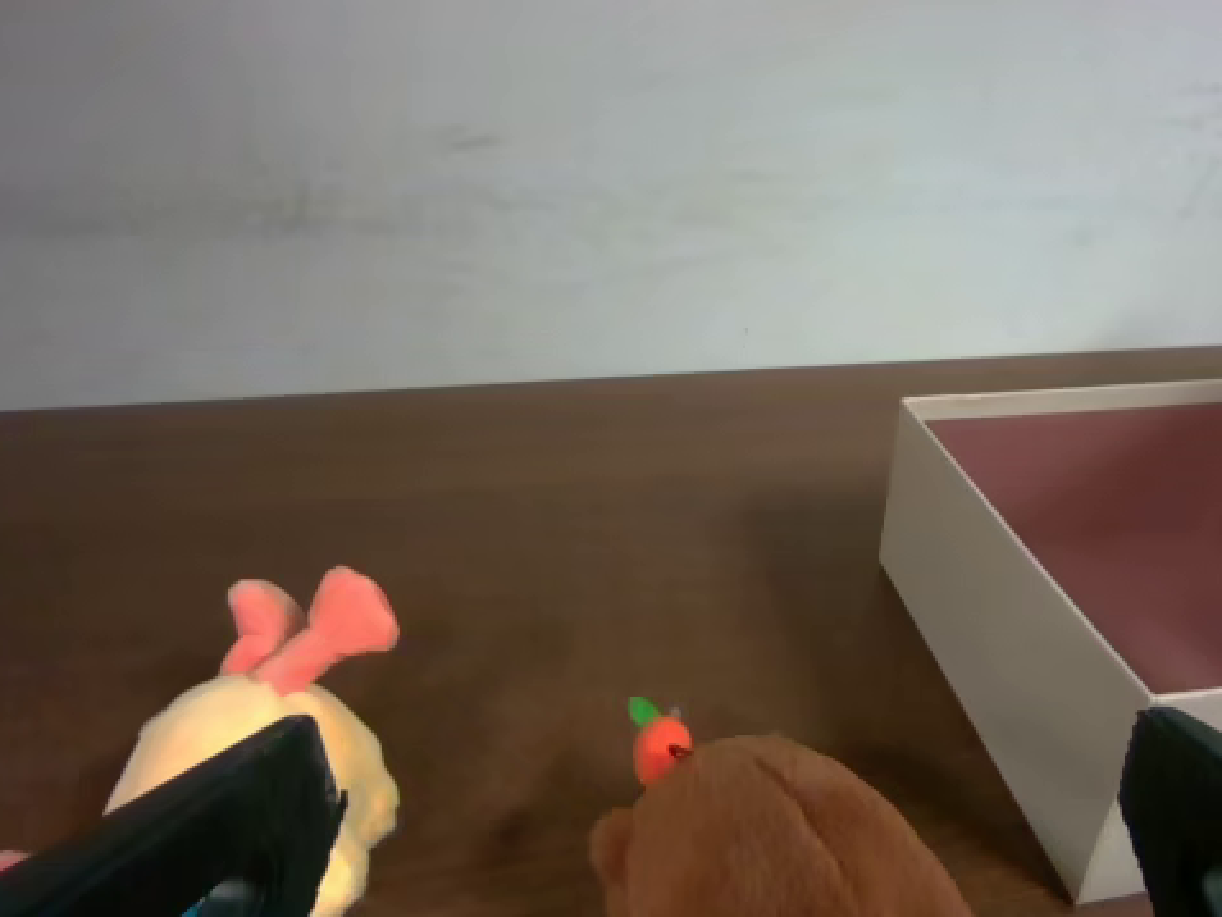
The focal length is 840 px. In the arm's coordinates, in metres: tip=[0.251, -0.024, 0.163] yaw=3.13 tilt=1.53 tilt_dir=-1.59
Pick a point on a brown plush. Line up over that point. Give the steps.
Brown plush: at (762, 841)
Spot straight below the gripper: below the picture
Offset right in the picture: about 0.008 m
Offset up in the picture: about 0.056 m
Picture right, in the arm's axes = (cos(yaw), sin(yaw)) = (cos(3.13), sin(3.13)) = (-1.000, 0.012)
Picture up, in the arm's axes = (-sin(yaw), cos(yaw)) = (-0.012, -1.000)
Move = offset right * picture right + offset up * picture up = 0.008 * (-1.000, 0.012) + 0.056 * (-0.012, -1.000) = (-0.009, -0.056) m
Target = tip + move = (0.251, -0.024) + (-0.009, -0.056) = (0.242, -0.080) m
Length of the move = sqrt((-0.009)^2 + (-0.056)^2) = 0.057 m
Already lined up (within 0.02 m)? 0.057 >= 0.02, so no
